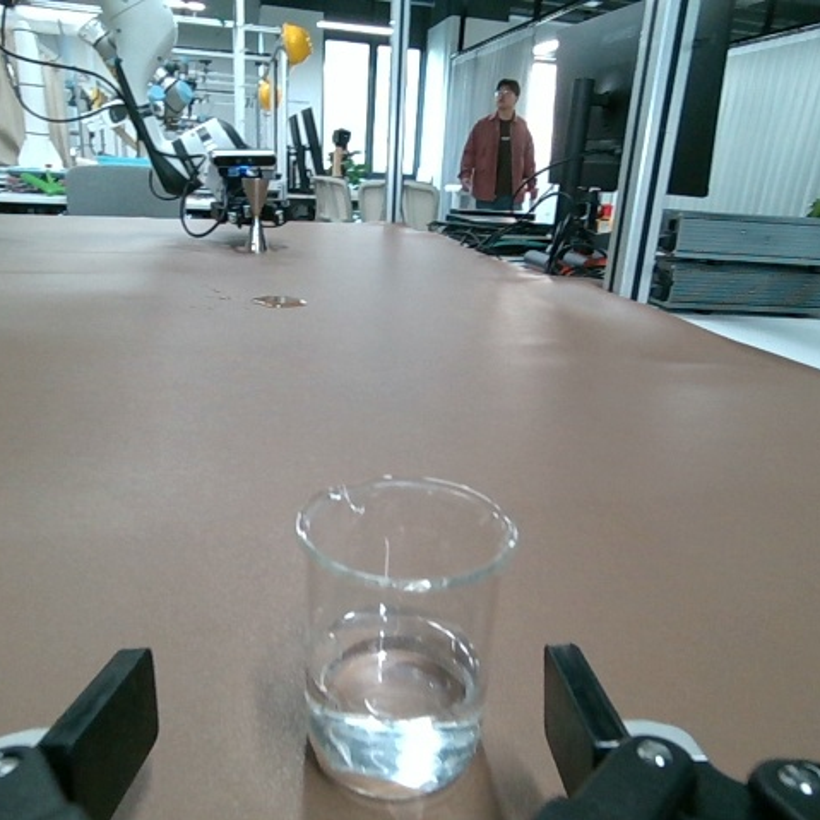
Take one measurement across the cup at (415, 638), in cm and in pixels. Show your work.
Physical span ≈ 5.5 cm
Edge pixels: (307, 638), (488, 638)
Apparent span = 488 − 307 = 181 px
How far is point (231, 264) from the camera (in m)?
0.964
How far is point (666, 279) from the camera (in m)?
0.833
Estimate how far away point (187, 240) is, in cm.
122.2
